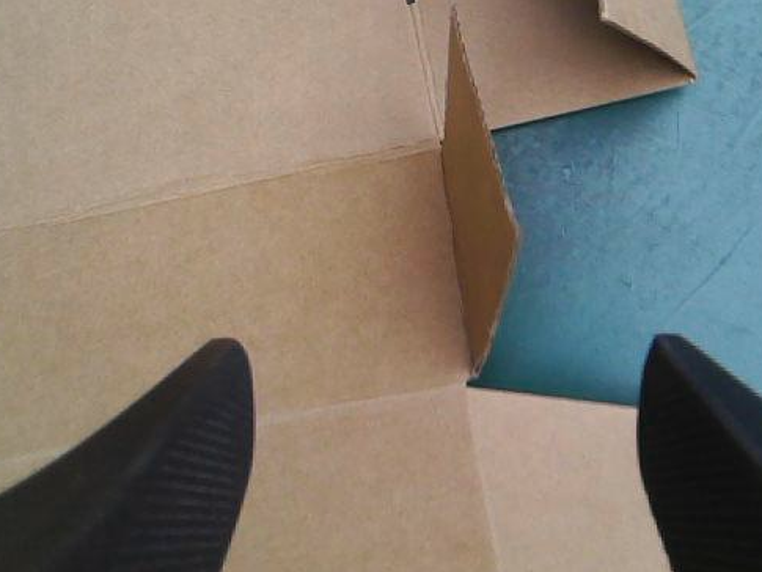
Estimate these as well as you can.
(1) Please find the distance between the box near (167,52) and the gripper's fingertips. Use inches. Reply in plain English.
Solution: I estimate 10.6 in.
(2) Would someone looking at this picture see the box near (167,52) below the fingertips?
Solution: No.
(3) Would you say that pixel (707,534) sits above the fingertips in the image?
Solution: No.
